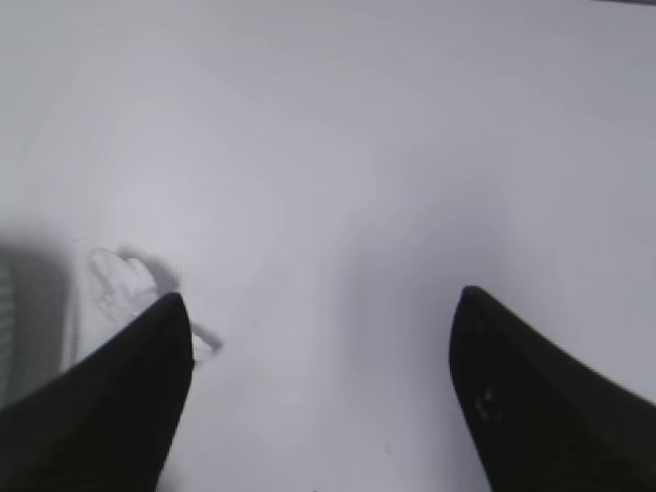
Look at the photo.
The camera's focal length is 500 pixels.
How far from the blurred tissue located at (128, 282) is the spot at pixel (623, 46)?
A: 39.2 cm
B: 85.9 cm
A: 39.2 cm
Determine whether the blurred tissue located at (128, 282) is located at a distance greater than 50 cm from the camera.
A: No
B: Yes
A: No
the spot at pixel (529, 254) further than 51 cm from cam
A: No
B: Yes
A: No
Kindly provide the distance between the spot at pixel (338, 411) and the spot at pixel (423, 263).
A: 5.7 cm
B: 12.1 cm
B: 12.1 cm
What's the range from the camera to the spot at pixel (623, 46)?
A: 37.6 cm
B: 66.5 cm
A: 37.6 cm
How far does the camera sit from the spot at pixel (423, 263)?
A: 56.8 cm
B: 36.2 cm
B: 36.2 cm
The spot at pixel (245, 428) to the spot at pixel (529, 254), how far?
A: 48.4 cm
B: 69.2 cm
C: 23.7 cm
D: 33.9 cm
C: 23.7 cm
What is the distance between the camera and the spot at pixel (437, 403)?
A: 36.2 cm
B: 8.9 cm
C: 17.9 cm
A: 36.2 cm
